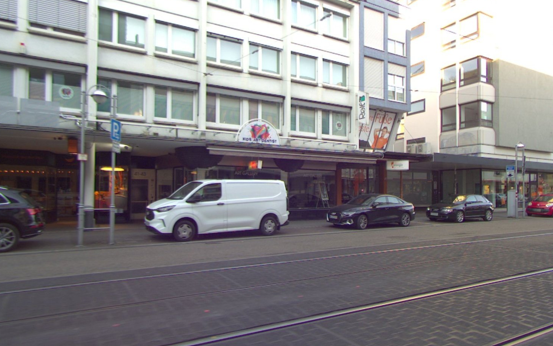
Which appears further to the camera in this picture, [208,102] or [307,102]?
[307,102]

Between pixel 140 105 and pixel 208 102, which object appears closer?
pixel 140 105

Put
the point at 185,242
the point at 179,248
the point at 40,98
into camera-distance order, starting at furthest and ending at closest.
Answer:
1. the point at 40,98
2. the point at 185,242
3. the point at 179,248

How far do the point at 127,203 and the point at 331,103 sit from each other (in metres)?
11.7

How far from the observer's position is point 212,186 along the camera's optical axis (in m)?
13.2

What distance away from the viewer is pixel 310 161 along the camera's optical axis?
1947cm

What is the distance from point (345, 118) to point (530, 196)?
48.8ft

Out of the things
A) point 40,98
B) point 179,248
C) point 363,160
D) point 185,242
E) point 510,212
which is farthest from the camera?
point 510,212

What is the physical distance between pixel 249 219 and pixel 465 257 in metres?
7.06

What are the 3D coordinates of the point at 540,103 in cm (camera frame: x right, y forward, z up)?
(2263, 3207, 572)

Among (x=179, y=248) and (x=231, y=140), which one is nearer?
(x=179, y=248)

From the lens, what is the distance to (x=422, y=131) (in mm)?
31982

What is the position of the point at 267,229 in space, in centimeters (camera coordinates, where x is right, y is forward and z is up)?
(-31, 1331, -196)

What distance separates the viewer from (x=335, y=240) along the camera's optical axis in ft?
37.0

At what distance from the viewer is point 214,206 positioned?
12.2m

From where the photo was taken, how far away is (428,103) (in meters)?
31.5

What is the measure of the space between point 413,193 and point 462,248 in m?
19.3

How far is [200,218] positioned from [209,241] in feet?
2.69

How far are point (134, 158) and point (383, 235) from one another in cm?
1359

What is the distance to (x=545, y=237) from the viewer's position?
11177 mm

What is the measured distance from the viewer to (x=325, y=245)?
10.3 meters

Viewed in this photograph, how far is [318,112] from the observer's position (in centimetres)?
2053

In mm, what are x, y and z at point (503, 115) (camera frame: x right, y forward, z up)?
(17685, 29078, 4309)
